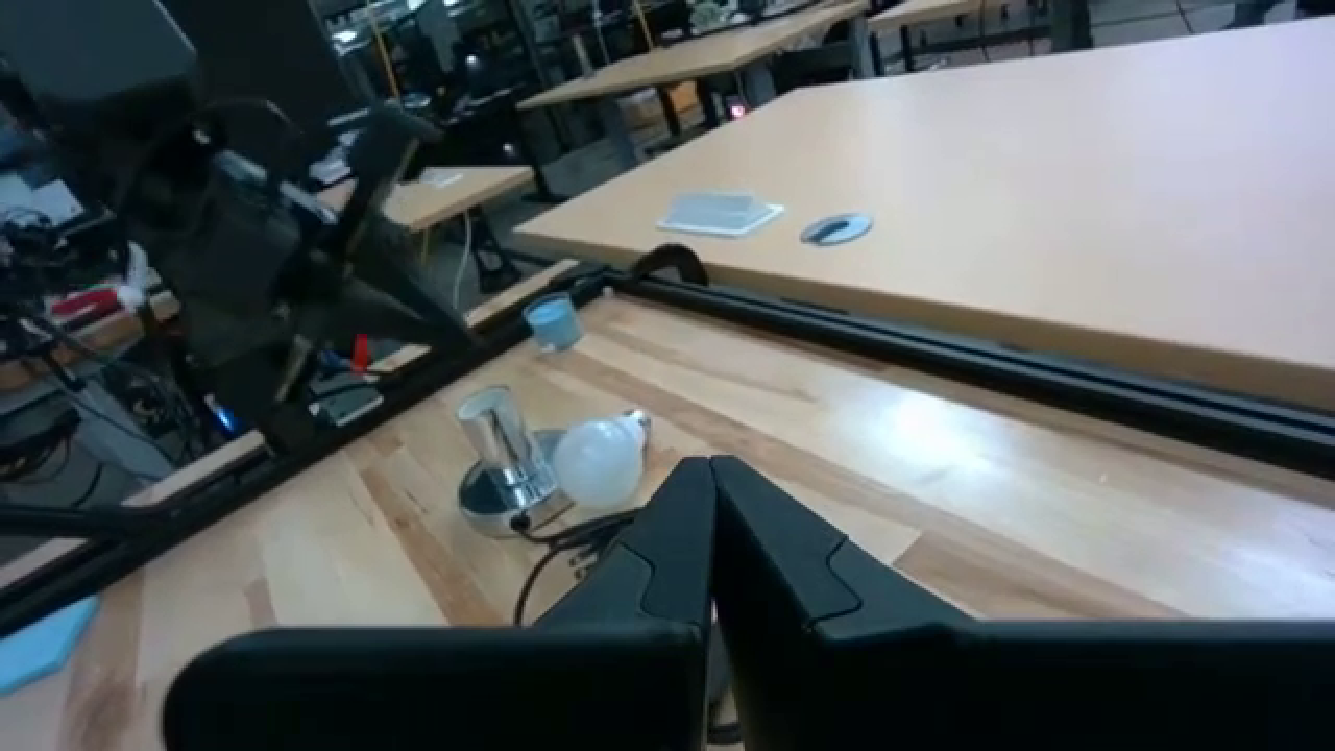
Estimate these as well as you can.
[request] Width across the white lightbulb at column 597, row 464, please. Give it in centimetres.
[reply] about 5.8 centimetres
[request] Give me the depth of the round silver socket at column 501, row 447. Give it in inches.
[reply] about 18.0 inches
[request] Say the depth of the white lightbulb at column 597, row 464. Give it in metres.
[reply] about 0.429 metres
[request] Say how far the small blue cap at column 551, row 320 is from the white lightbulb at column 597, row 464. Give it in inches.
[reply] about 11.2 inches
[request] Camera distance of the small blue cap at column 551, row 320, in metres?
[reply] about 0.682 metres
